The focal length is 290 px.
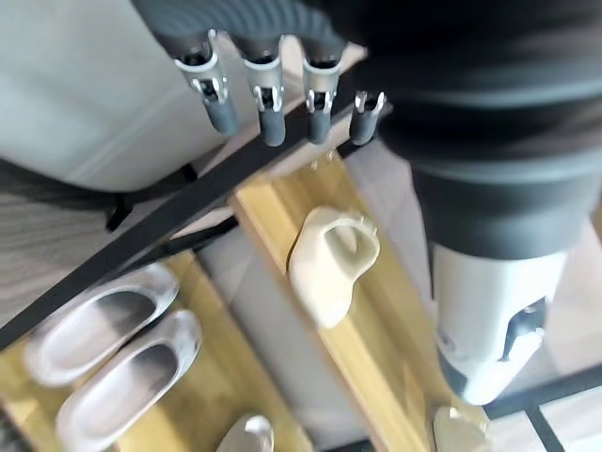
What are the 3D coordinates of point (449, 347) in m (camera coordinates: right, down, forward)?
(0.050, 0.037, 0.103)

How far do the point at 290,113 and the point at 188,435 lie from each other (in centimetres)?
55.2

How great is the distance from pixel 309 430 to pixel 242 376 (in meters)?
0.219

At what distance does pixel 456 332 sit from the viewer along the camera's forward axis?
0.096 metres

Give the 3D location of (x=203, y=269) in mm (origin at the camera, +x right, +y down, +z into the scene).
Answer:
(-216, 57, 620)

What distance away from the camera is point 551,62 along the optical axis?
0.051 m

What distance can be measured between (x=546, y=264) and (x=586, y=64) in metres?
0.042

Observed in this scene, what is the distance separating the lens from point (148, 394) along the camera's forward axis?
0.432 meters

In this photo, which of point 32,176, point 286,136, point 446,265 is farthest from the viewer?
point 32,176

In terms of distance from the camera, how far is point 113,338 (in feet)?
1.392

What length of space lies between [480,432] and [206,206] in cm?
55.8

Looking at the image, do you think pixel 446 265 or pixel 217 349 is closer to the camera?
pixel 446 265

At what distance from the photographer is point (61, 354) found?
1.221 ft

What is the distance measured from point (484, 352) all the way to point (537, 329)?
0.018 meters

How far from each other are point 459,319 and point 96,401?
18.43 inches

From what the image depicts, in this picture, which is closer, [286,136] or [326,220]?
[286,136]

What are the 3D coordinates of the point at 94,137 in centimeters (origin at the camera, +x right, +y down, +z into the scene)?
(-40.8, -20.3, 56.9)

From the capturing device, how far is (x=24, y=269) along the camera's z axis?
64.1cm

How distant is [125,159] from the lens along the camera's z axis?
2.137 ft

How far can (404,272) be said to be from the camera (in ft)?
1.776

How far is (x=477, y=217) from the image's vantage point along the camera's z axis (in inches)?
2.64

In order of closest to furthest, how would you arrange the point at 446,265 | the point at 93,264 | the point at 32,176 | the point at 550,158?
the point at 550,158, the point at 446,265, the point at 93,264, the point at 32,176
